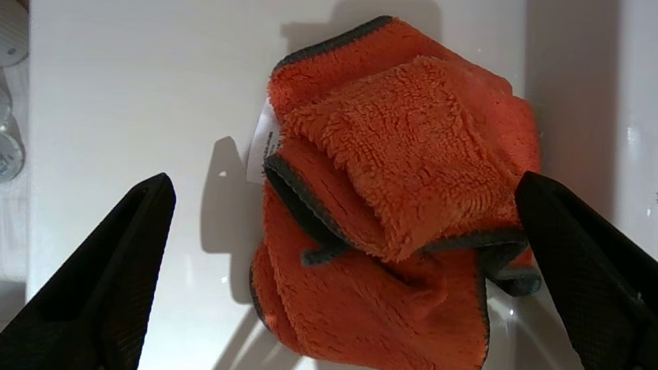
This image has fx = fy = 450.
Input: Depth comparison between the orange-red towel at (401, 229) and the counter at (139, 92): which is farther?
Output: counter
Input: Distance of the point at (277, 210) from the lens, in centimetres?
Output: 16.4
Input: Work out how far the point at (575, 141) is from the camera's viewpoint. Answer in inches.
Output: 6.6
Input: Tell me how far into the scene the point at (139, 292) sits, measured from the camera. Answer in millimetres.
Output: 100
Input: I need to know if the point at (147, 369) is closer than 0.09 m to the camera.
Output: No.
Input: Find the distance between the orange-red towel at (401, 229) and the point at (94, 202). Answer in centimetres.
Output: 13.9
